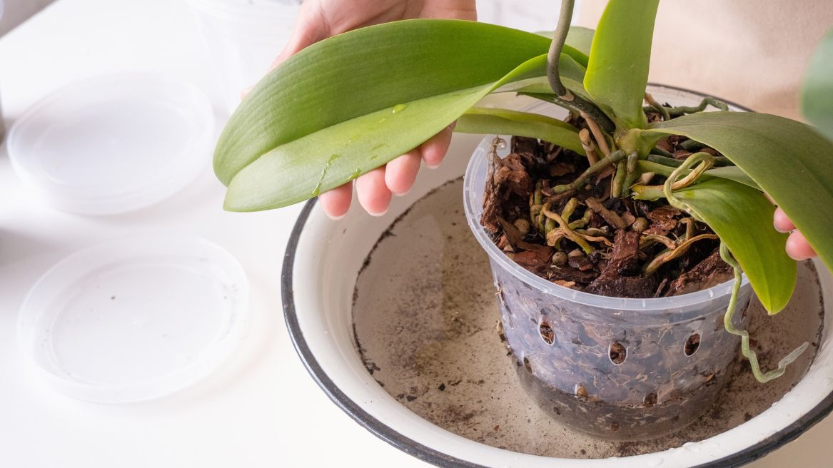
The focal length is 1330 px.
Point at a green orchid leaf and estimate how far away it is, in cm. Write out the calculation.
Position in the image: (368, 78)
Edge pixels: (224, 130), (574, 48)
Apparent span = √((574 - 224)² + (130 - 48)²) = 359 px
Real span ≈ 17.3 cm
Distance = focal length · real span / apparent span = 1330 · 17.3 / 359 = 64.1 cm
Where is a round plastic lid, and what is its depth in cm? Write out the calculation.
Position in the image: (135, 317)
Edge pixels: (21, 344), (245, 292)
Apparent span = √((245 - 21)² + (344 - 292)²) = 230 px
Real span ≈ 14.0 cm
Distance = focal length · real span / apparent span = 1330 · 14.0 / 230 = 81.0 cm
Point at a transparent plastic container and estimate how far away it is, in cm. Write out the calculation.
Position in the image: (608, 339)
Edge pixels: (464, 205), (707, 407)
Apparent span = √((707 - 464)² + (407 - 205)²) = 316 px
Real span ≈ 15.9 cm
Distance = focal length · real span / apparent span = 1330 · 15.9 / 316 = 66.9 cm
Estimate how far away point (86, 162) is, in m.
0.925
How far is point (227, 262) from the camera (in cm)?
84.2
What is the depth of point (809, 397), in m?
0.640
